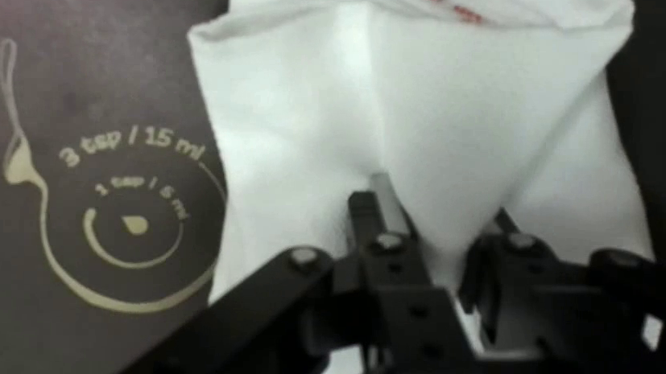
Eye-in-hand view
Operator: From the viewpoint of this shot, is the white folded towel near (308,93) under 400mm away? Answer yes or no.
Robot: Yes
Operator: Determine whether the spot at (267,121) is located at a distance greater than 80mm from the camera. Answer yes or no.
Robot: Yes
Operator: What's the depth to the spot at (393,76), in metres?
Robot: 0.152m
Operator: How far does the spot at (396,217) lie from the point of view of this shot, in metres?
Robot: 0.144m
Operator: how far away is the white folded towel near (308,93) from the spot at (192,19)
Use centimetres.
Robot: 3.9cm
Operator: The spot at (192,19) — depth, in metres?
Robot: 0.159m
